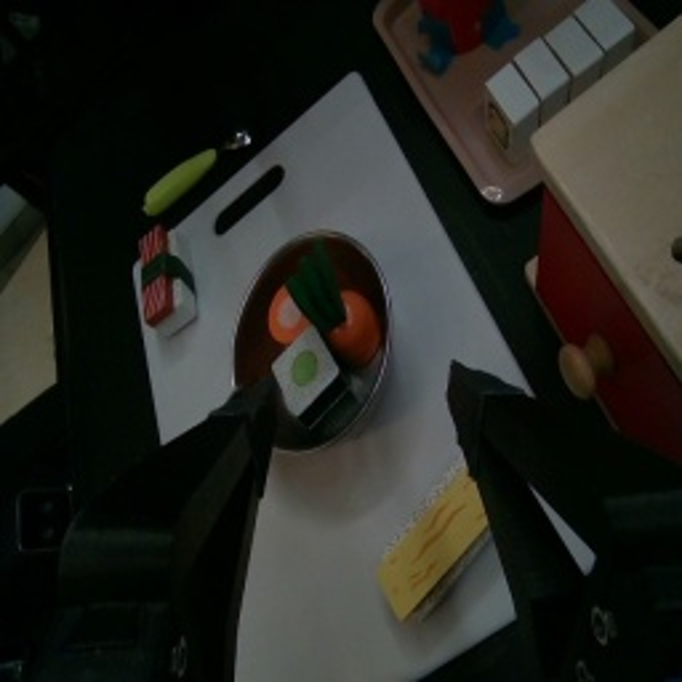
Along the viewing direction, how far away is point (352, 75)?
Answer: Approximately 42.1 centimeters
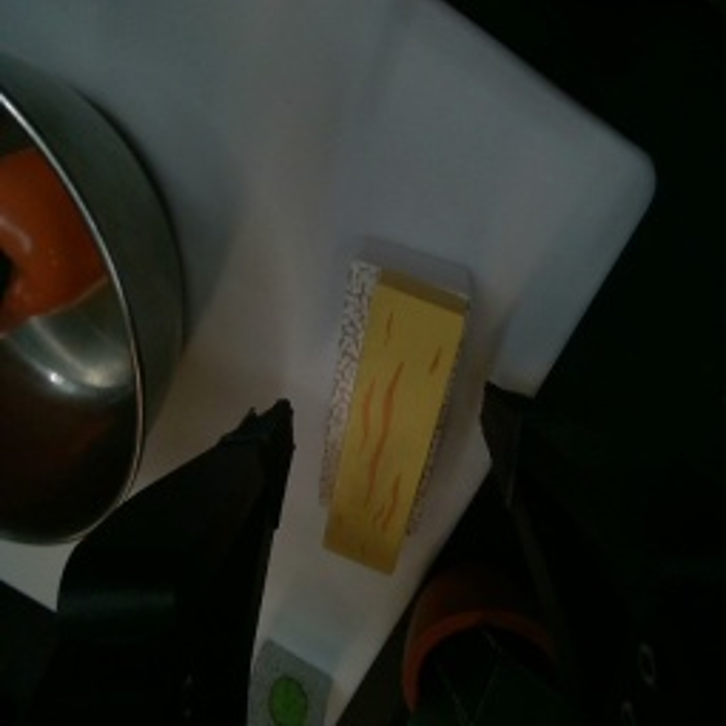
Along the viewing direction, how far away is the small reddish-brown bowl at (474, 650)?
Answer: Approximately 16.4 centimeters
